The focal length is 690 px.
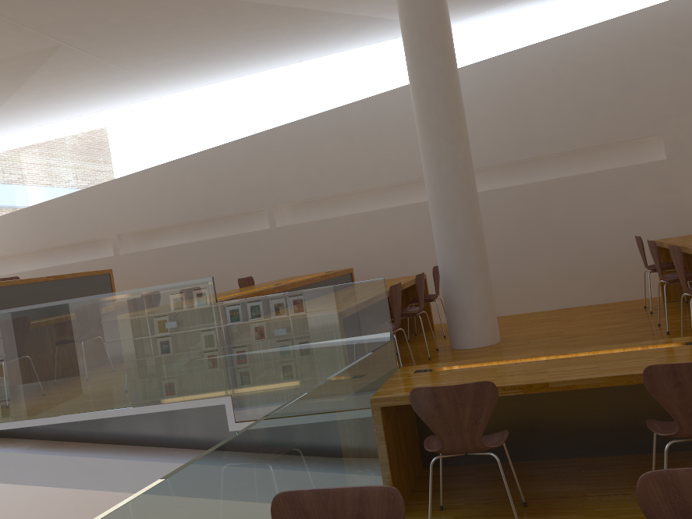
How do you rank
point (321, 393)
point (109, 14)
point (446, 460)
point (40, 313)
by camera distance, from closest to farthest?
point (321, 393), point (446, 460), point (40, 313), point (109, 14)

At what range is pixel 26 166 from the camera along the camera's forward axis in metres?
9.36

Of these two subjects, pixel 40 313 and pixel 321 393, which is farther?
pixel 40 313

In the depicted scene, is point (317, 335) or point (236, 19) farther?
point (236, 19)

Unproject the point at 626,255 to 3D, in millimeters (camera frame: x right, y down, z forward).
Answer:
(2916, -40, 7198)

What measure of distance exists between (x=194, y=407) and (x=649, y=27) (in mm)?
5779

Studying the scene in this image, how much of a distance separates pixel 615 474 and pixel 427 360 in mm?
2152

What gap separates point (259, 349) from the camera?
4.34m

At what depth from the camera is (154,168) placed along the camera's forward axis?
868 cm

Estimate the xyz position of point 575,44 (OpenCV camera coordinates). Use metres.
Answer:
(2.39, -2.24, 7.22)

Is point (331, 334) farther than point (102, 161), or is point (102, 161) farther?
point (102, 161)

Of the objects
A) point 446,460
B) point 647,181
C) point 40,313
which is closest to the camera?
point 446,460

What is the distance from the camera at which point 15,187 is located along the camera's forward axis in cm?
943

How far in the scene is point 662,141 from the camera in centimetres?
709

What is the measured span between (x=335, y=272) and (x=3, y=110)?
185 inches

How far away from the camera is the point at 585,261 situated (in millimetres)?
7314

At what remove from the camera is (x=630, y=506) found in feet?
10.3

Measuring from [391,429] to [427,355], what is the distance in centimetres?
229

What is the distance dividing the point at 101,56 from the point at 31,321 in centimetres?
353

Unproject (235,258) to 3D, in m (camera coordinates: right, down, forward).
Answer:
(-1.35, -0.01, 8.44)

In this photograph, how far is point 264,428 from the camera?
2.58 meters

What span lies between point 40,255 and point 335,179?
174 inches

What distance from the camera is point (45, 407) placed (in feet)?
15.3
